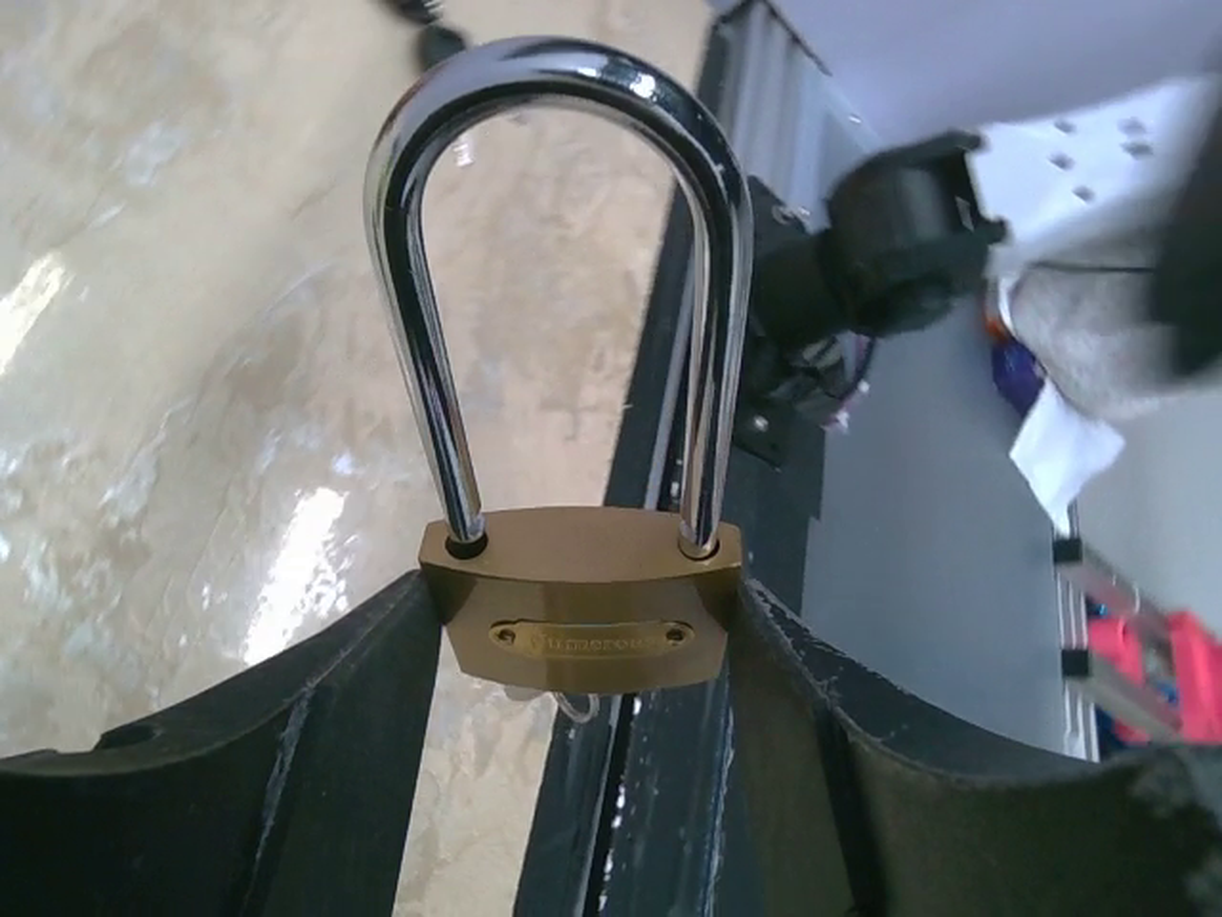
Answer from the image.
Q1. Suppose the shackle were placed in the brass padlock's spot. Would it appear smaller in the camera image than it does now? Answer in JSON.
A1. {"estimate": "yes"}

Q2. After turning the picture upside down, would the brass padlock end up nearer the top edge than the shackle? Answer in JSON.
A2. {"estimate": "yes"}

